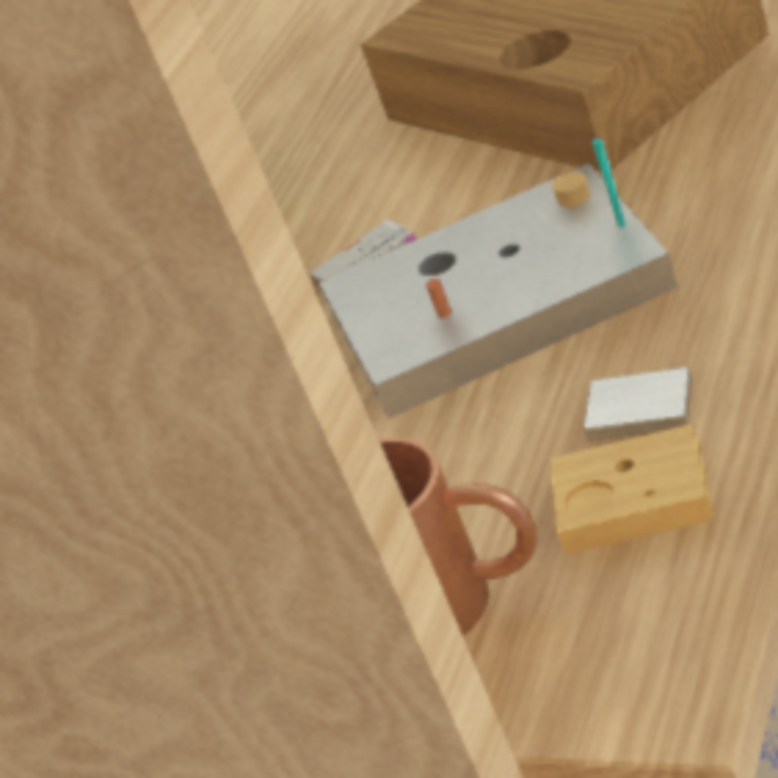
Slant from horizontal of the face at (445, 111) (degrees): 90
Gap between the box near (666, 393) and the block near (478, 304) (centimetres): 5.9
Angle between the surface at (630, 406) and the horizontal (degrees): 1
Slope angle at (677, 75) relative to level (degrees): 90
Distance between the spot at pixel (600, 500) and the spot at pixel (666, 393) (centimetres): 8.8
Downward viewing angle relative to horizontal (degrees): 35
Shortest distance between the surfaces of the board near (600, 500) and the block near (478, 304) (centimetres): 11.5
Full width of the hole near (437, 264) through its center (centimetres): 2.5
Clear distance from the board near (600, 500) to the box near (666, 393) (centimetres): 1.7
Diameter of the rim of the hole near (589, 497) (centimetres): 2.6
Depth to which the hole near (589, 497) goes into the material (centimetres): 0.4
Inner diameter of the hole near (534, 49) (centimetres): 4.9
